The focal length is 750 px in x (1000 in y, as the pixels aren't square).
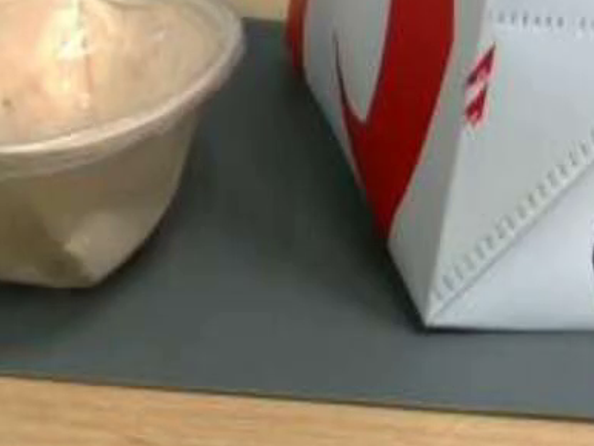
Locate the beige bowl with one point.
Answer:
(42, 111)

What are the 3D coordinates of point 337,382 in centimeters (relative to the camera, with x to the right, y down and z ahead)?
(1.3, 4.2, 27.0)

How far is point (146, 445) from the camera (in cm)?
23.6

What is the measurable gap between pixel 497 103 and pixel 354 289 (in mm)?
85

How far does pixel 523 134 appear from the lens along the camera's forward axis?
0.273 metres

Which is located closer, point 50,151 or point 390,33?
point 50,151

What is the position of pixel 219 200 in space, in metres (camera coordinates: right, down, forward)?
(-0.039, -0.008, 0.363)

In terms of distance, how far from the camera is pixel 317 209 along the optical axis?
0.365 meters

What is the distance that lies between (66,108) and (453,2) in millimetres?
188

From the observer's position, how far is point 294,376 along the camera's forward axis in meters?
0.270

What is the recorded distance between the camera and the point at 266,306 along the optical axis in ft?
0.983

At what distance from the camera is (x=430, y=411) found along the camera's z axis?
26.6cm

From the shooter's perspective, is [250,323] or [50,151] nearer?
[50,151]

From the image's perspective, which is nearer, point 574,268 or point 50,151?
point 50,151

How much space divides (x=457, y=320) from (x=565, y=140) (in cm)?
6.3

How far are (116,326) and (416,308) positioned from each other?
0.395 feet

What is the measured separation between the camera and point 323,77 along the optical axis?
0.406m

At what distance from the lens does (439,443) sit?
0.253 metres
